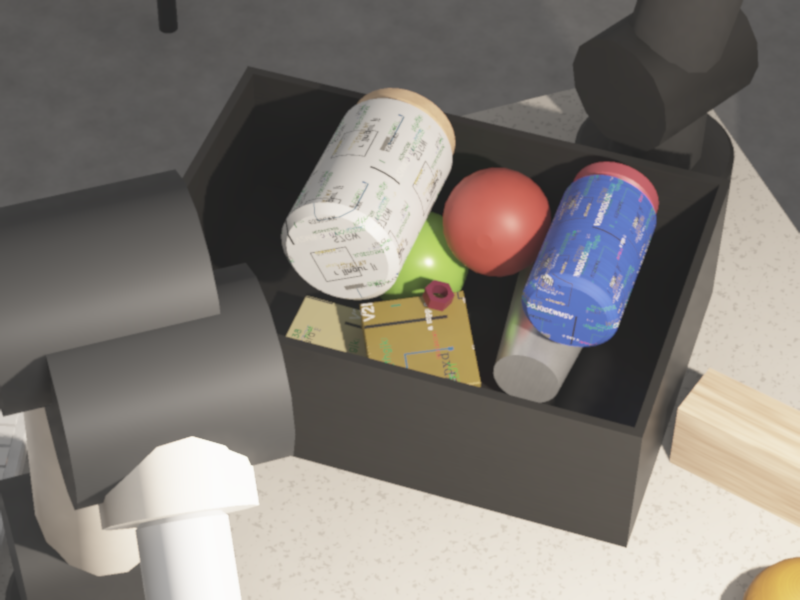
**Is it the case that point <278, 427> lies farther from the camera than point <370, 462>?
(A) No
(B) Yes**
A

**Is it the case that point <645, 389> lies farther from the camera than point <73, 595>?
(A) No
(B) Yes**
B

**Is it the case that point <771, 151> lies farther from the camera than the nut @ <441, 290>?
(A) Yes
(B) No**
A

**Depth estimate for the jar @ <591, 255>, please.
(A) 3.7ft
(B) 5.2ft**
B

